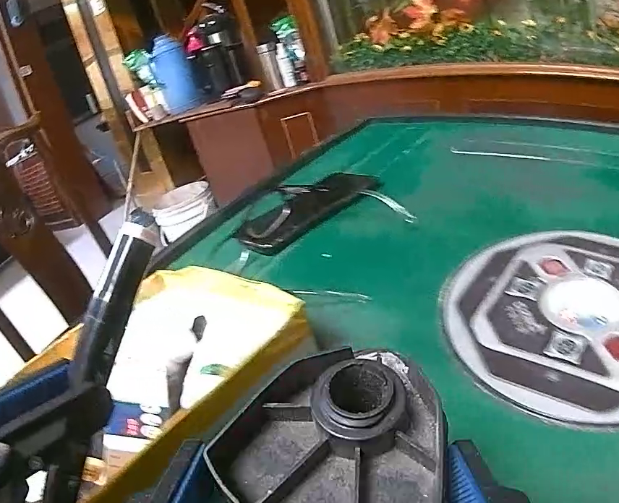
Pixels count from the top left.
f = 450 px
What's the distance from my viewpoint to the surface at (325, 32), in mm? Tell me briefly.
Close to 1435 millimeters.
More than 900 millimeters between the camera and the surface at (291, 95)? Write 1 for yes and 0 for no.
1
how far between the surface at (163, 56) and the surface at (492, 460)
In mm, please. Answer in a sentence.
I get 1904 millimeters.
